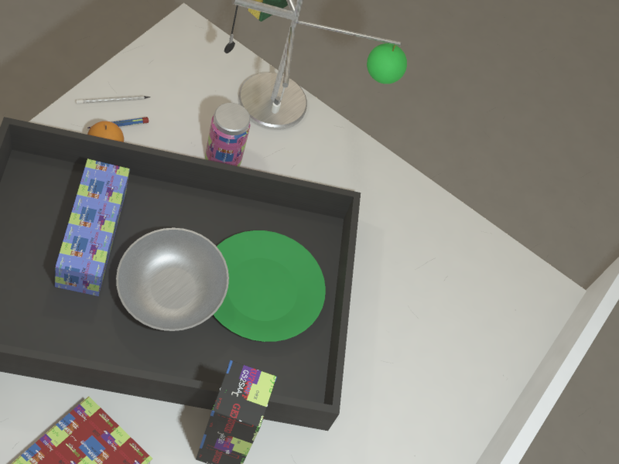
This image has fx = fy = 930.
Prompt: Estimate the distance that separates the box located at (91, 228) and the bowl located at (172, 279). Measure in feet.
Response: 0.5 ft or so.

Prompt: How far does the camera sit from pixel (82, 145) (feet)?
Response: I'd say 5.0 ft.

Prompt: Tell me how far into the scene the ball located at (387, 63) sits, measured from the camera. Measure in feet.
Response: 5.0 ft from the camera.

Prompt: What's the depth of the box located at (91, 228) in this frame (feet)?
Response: The camera is 4.7 ft from the box located at (91, 228).

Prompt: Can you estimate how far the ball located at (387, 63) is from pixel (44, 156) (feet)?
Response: Somewhere around 2.0 ft.

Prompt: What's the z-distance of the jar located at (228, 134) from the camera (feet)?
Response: It's roughly 5.1 ft from the lens.

